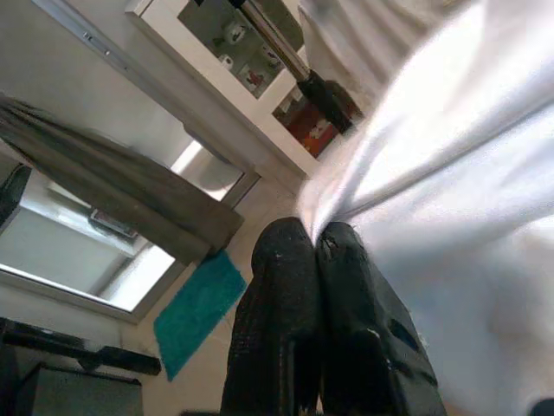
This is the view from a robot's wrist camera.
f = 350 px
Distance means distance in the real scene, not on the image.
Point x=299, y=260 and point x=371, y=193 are 30 millimetres apart.
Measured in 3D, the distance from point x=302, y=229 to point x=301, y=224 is 2 millimetres.
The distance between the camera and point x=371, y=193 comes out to 90 millimetres.
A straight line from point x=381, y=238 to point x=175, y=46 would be 950 millimetres long.
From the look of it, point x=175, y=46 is 890 millimetres from the camera.
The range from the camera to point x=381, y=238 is 93 millimetres.
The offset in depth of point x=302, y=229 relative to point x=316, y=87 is -371 millimetres.
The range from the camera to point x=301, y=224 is 85 millimetres.
